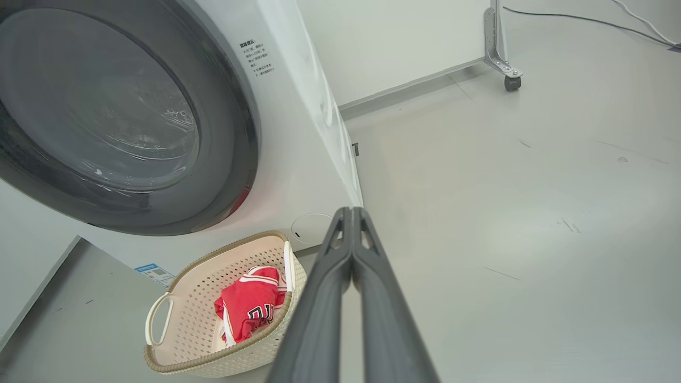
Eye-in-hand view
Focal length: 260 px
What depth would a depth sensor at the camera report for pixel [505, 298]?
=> 44 cm.
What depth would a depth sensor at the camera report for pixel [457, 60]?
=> 97 cm.
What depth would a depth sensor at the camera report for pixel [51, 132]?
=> 43 cm.
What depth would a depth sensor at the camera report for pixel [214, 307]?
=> 58 cm.
